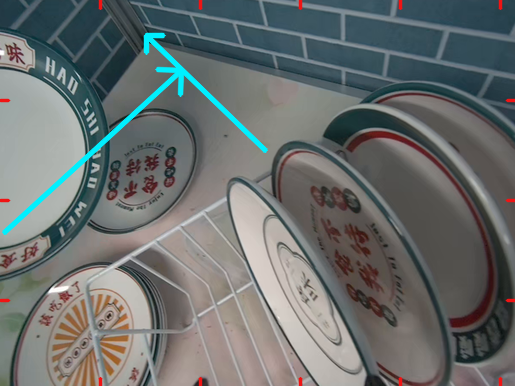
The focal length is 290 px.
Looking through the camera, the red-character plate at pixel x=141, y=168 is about forty-six centimetres away.
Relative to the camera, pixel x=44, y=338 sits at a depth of thirty-six centimetres.
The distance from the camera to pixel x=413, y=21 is thirty-four centimetres.
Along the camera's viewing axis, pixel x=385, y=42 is thirty-eight centimetres out.
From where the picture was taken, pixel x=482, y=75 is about thirty-four centimetres away.
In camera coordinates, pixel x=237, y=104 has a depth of forty-nine centimetres.
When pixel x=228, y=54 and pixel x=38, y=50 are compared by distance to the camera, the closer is pixel x=38, y=50.
